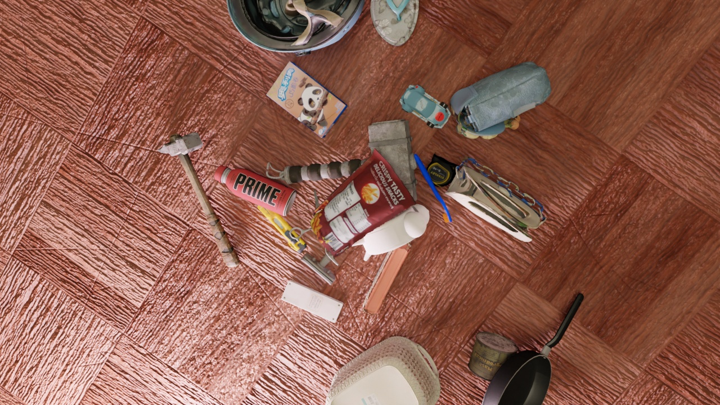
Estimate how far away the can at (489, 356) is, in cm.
110.5
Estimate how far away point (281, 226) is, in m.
1.15
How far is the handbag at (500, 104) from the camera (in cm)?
100.9
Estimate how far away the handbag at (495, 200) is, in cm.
99.7
